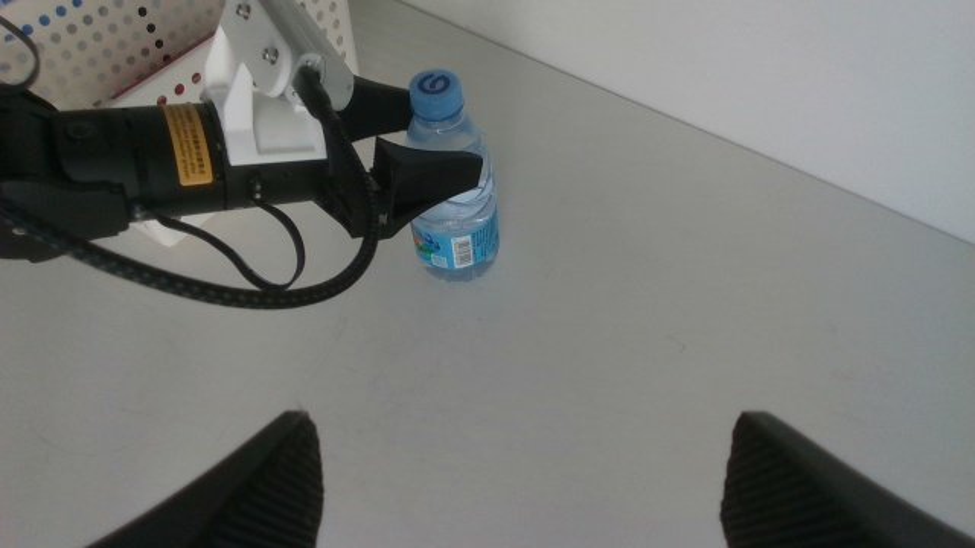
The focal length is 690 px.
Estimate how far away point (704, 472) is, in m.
0.433
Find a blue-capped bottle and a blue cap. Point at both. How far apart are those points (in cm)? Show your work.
Blue-capped bottle: pixel (454, 229), depth ≈ 47.4 cm
Blue cap: pixel (434, 86), depth ≈ 41.2 cm
Offset in the image plane ≈ 8.2 cm
Depth offset = 47.4 - 41.2 = 6.2 cm
Distance = sqrt(offset in the image plane^2 + depth offset^2) = sqrt(8.2^2 + 6.2^2) = 10.3 cm
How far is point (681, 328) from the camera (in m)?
0.500
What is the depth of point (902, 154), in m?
0.518
